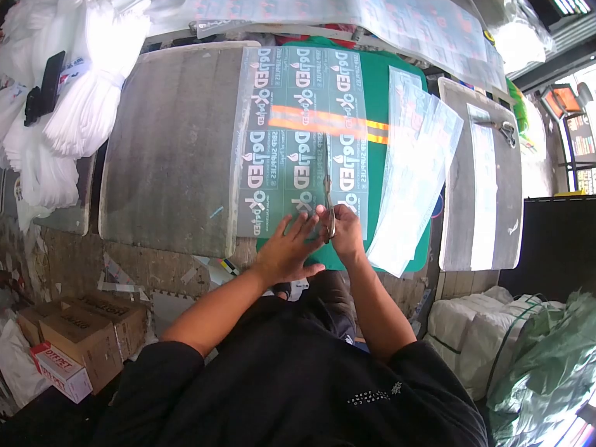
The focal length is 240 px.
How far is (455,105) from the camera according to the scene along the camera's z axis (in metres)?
0.518

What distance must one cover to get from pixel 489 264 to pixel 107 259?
6.724 ft

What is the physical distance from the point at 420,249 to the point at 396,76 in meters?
0.453

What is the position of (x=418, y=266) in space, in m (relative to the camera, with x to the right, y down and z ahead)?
(0.300, 0.107, 0.535)

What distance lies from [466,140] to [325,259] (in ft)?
1.721

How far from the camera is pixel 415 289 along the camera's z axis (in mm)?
1391

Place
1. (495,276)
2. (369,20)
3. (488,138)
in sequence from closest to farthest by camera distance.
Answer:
1. (369,20)
2. (488,138)
3. (495,276)

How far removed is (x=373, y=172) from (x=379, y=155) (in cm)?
4.4

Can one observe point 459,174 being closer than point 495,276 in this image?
Yes

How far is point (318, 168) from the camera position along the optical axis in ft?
1.633

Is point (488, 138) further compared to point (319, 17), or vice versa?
point (488, 138)

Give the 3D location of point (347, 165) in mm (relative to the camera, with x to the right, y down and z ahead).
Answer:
(109, -127, 504)

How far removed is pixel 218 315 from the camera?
1.113 ft

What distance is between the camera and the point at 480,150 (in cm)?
52.7

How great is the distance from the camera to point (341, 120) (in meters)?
0.496

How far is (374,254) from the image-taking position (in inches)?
20.50

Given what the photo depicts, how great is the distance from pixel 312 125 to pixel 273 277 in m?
0.333

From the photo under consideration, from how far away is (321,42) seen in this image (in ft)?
1.648

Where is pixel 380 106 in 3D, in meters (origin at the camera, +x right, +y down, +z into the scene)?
(0.201, -0.281, 0.503)

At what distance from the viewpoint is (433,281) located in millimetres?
1393

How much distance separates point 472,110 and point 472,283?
5.352 feet

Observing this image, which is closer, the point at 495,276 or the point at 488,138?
the point at 488,138

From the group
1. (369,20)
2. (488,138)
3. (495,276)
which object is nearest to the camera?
(369,20)
